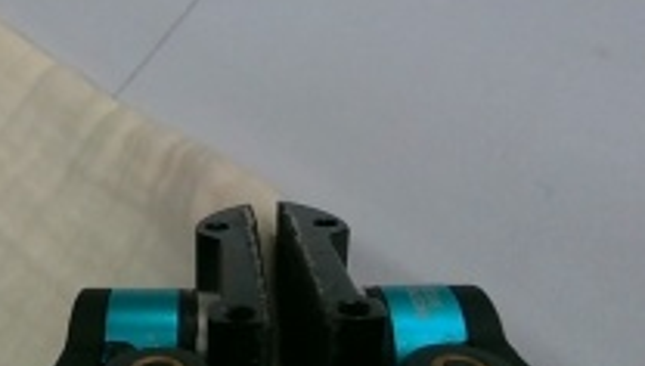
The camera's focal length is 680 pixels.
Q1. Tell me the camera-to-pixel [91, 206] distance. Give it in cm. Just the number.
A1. 13.6

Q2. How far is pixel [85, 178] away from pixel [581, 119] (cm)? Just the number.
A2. 10.0

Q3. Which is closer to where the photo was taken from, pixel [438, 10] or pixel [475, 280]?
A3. pixel [475, 280]

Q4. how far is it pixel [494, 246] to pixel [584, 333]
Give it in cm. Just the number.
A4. 2.0

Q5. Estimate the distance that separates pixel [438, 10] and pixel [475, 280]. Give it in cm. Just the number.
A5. 6.3

